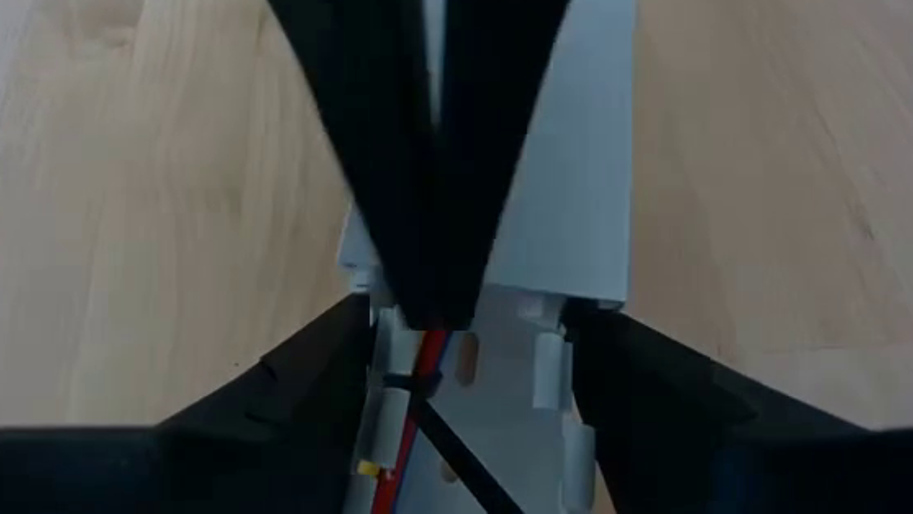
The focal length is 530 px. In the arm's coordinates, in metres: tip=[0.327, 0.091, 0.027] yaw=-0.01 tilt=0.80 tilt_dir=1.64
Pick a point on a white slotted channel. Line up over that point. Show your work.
White slotted channel: pixel (470, 392)
Spot straight below the gripper: (475, 317)
Offset right in the picture ≈ -0.002 m
Offset up in the picture ≈ -0.012 m
Picture right, in the arm's axes = (cos(yaw), sin(yaw)) = (cos(-0.01), sin(-0.01)) = (1.000, -0.010)
Picture up, in the arm's axes = (-sin(yaw), cos(yaw)) = (0.010, 1.000)
Move = offset right · picture right + offset up · picture up = -0.002 · (1.000, -0.010) + (-0.012) · (0.010, 1.000) = (-0.002, -0.012) m
Goal = tip + move = (0.327, 0.091) + (-0.002, -0.012) = (0.325, 0.079) m
Length of the move = √((-0.002)² + (-0.012)²) = 0.012 m
Already lined up (within 0.02 m)? 0.012 < 0.02, so yes
